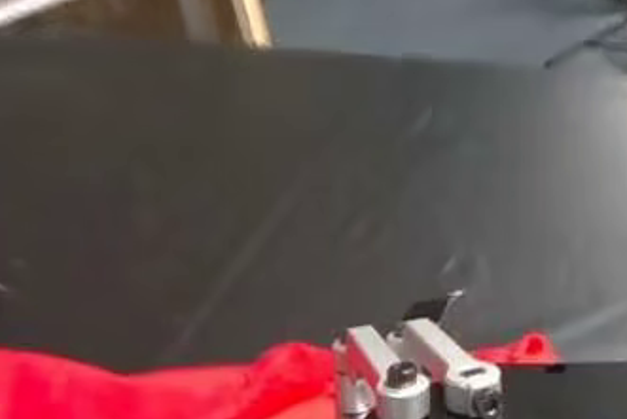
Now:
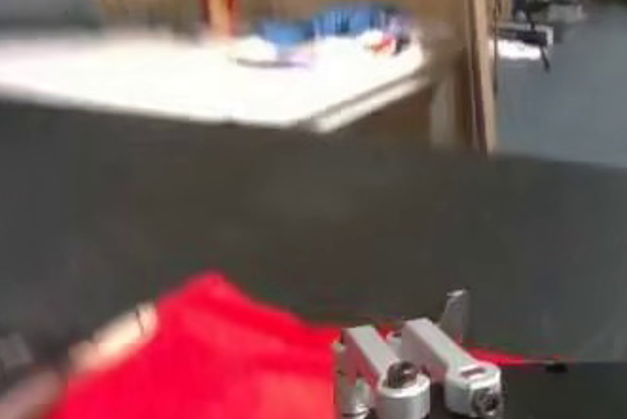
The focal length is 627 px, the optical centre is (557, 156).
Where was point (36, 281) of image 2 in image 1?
out of view
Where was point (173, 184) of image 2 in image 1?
out of view
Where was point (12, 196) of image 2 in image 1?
out of view
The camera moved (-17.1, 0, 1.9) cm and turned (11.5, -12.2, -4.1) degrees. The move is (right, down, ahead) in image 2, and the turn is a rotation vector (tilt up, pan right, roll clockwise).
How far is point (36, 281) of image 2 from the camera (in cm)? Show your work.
Same point in image 1: out of view, so can't triangulate
Depth by eye: about 31.7 cm
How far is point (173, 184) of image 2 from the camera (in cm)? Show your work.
Same point in image 1: out of view, so can't triangulate
Depth by eye: about 42.7 cm
